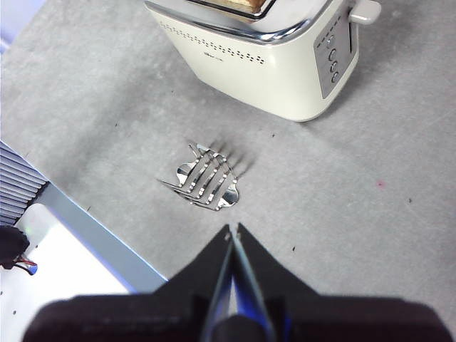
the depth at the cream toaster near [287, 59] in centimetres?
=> 32.9 centimetres.
